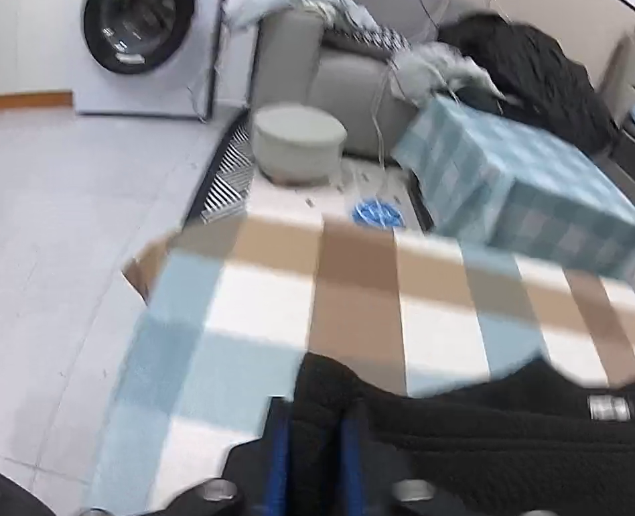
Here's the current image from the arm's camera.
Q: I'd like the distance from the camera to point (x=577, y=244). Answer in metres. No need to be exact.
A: 1.02 m
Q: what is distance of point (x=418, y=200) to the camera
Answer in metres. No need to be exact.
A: 1.51 m
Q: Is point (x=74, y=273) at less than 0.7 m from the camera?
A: No
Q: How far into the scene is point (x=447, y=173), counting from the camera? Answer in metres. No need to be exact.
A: 1.20 m
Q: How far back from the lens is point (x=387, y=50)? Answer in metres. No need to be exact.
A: 1.49 m
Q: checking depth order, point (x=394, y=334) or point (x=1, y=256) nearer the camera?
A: Point (x=394, y=334)
